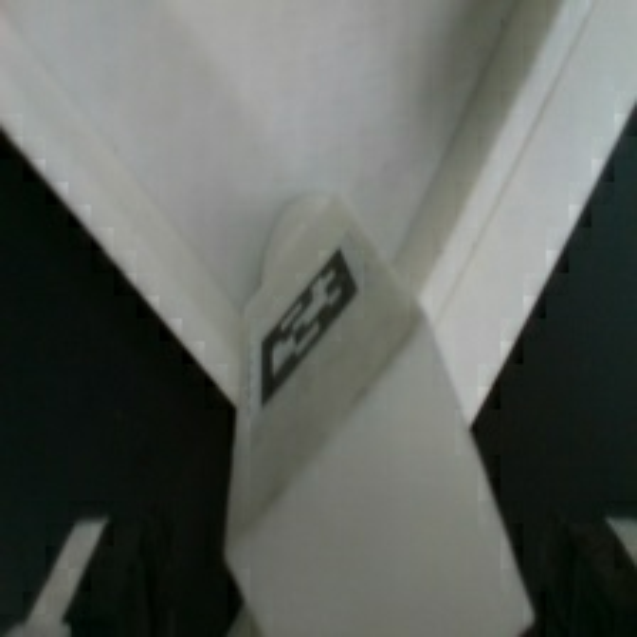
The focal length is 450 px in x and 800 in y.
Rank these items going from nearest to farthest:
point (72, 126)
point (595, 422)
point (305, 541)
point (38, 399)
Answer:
point (305, 541)
point (72, 126)
point (38, 399)
point (595, 422)

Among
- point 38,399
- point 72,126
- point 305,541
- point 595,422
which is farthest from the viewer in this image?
point 595,422

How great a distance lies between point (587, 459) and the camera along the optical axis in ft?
0.57

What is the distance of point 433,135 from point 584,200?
0.04m

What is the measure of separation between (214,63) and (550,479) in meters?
0.15

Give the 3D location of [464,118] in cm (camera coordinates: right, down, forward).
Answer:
(4.6, -3.6, 14.6)

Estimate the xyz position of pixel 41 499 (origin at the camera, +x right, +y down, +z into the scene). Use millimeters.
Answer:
(-94, 35, 150)

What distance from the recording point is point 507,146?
0.404 feet

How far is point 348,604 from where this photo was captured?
6.1cm

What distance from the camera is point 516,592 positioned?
65 millimetres

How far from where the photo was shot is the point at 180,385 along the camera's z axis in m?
0.15

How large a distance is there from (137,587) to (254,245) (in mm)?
80

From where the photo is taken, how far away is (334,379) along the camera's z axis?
0.07 meters

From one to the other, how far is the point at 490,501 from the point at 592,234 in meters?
0.12

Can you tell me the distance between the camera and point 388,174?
147mm

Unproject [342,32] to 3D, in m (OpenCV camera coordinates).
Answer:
(0.006, -0.049, 0.138)

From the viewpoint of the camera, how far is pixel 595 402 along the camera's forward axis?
0.562 feet

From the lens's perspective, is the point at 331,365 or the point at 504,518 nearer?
the point at 331,365

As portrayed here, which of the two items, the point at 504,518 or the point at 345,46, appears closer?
the point at 345,46

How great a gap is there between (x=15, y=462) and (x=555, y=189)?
6.84 inches

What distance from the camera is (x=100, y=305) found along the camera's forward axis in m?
0.14

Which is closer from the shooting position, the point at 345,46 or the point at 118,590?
the point at 118,590
